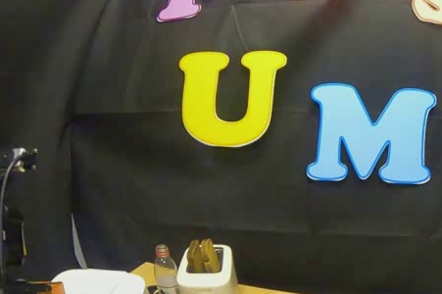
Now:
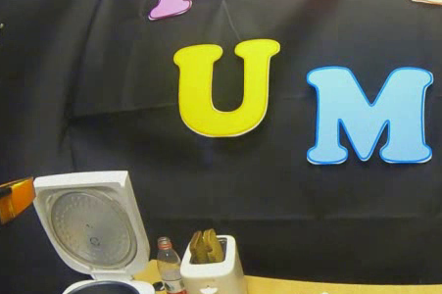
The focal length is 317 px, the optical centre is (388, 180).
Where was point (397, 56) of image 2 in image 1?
[402, 76]
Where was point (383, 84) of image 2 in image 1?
[387, 104]
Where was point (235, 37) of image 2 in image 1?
[242, 47]
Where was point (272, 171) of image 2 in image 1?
[272, 183]
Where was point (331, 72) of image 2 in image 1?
[336, 88]
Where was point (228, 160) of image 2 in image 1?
[228, 170]
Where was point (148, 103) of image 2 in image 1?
[152, 106]
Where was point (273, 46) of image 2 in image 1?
[280, 58]
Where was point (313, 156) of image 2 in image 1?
[312, 171]
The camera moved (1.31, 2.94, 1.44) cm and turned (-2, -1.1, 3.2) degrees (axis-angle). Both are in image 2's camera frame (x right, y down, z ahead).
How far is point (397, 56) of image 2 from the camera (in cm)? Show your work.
Match in image 1: (402, 76)
Lens distortion: too large to triangulate
Estimated depth ≈ 82.9 cm
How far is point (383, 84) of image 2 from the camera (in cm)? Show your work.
Match in image 1: (387, 104)
Lens distortion: too large to triangulate
Estimated depth ≈ 84.0 cm
